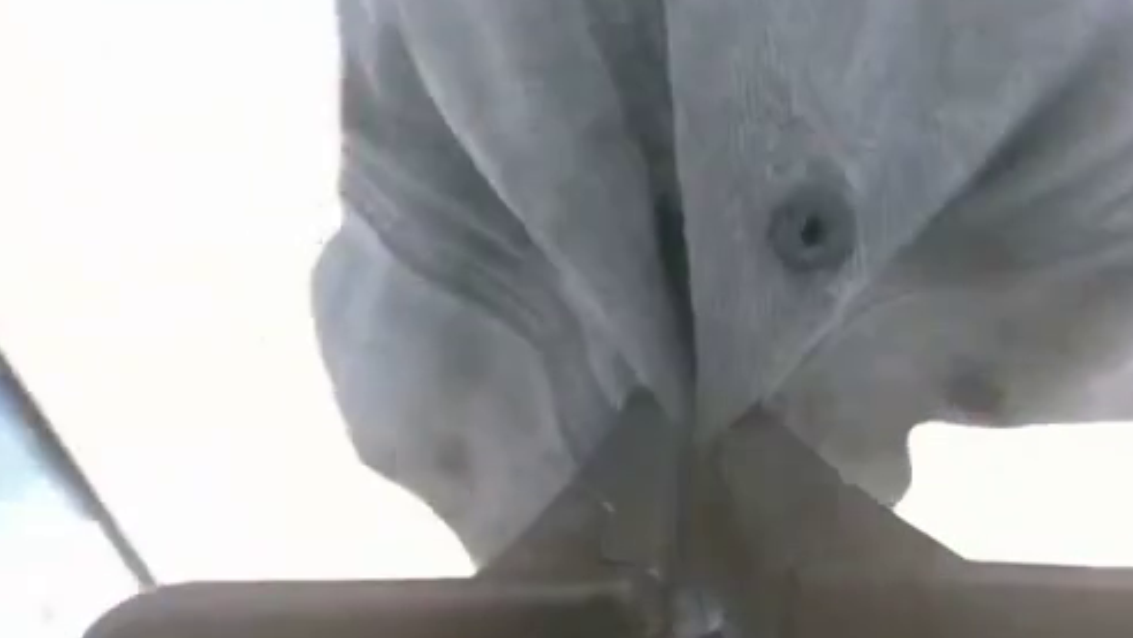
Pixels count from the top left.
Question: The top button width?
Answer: 1.2 cm

